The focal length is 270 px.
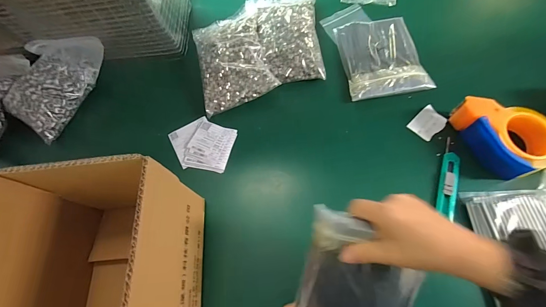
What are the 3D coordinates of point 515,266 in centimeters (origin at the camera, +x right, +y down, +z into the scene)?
(18.8, 8.8, 20.8)

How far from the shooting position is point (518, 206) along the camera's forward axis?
0.39 metres

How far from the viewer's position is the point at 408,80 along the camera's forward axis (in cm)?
49.3

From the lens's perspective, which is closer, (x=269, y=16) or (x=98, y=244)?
(x=98, y=244)

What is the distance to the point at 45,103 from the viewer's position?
1.701ft

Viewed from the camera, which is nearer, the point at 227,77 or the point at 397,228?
the point at 397,228

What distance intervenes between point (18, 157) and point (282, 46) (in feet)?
1.87

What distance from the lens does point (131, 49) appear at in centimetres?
57.4

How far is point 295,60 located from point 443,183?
335 millimetres

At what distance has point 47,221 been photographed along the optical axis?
1.189 ft

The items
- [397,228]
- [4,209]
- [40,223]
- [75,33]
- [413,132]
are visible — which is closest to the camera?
[397,228]

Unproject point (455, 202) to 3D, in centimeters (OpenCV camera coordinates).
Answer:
(28.5, 7.6, 41.9)

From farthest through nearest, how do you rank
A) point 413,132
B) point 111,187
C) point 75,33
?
point 75,33
point 413,132
point 111,187

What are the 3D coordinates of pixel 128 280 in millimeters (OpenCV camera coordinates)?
(-126, 111, 248)

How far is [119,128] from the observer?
593 mm

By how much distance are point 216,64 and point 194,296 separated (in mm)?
390

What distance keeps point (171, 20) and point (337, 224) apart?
20.06 inches

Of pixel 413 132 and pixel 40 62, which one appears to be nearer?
pixel 413 132

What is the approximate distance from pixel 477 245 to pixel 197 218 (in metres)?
0.34

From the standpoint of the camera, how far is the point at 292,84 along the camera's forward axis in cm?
54.0

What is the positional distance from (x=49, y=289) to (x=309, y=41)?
56.1cm

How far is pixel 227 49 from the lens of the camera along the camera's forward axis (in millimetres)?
528

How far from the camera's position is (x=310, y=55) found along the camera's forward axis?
0.52m
